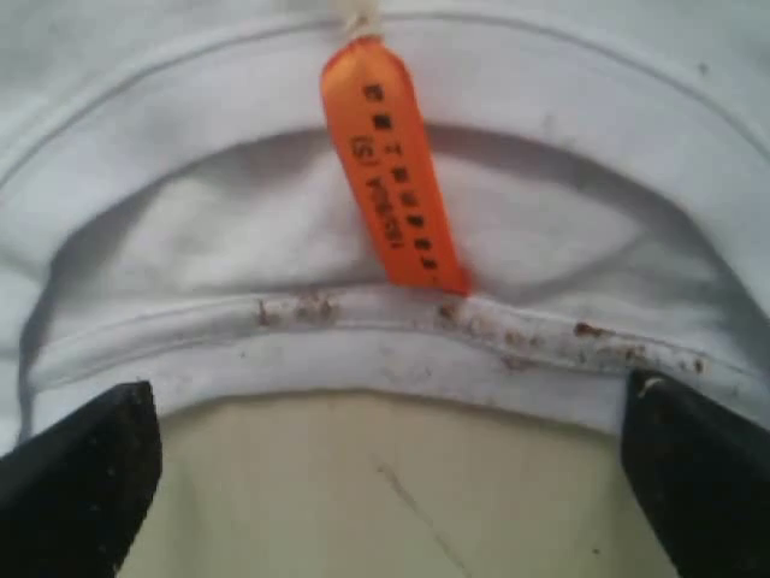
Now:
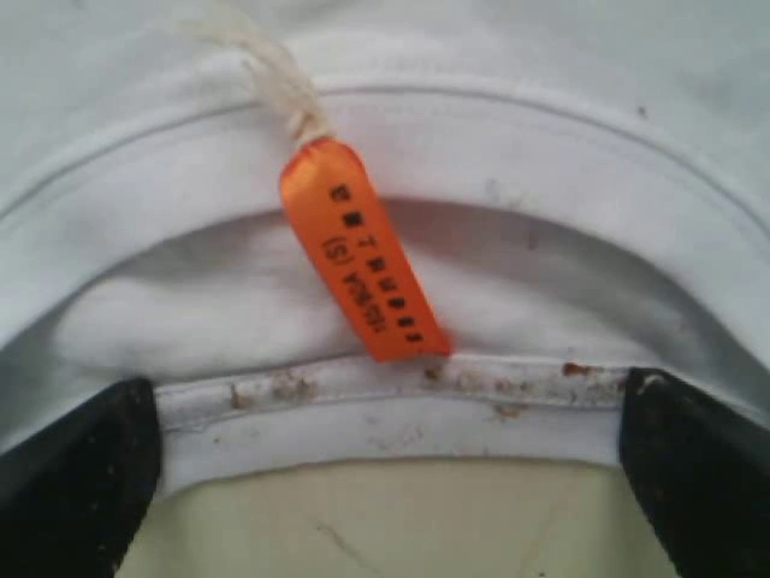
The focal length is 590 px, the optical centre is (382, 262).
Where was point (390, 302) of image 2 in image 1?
moved
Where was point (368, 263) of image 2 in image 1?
moved
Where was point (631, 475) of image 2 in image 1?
on the gripper
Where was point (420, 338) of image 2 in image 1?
moved
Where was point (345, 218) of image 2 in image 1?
moved
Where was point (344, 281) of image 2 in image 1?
moved
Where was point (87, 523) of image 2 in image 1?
on the gripper
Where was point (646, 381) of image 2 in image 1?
on the gripper
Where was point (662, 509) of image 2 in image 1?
on the gripper
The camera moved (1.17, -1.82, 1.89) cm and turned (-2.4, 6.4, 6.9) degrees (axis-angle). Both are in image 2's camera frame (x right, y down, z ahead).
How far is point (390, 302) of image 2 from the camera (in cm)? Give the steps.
Same point in image 1: it moved, so can't triangulate
Depth ≈ 9.7 cm
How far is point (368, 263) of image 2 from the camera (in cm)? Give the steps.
Same point in image 1: it moved, so can't triangulate
Depth ≈ 9.2 cm
